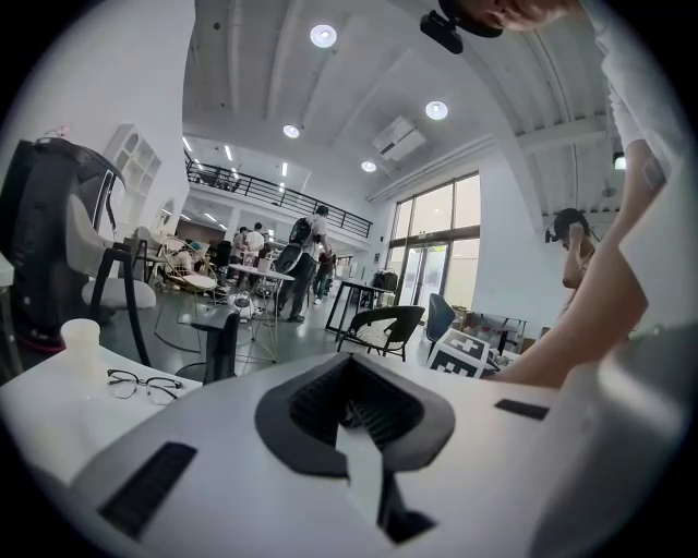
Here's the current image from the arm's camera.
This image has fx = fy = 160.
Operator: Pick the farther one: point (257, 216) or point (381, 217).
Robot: point (381, 217)
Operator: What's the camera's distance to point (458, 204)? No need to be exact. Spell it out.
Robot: three hundred fifty-eight centimetres
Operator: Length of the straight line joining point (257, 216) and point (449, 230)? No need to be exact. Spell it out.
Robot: five hundred fifty-one centimetres
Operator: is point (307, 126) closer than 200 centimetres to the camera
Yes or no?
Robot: no
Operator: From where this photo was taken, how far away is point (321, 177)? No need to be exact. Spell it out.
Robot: five hundred twenty-seven centimetres
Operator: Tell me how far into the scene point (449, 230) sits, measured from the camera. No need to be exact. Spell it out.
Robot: three hundred seventy-one centimetres
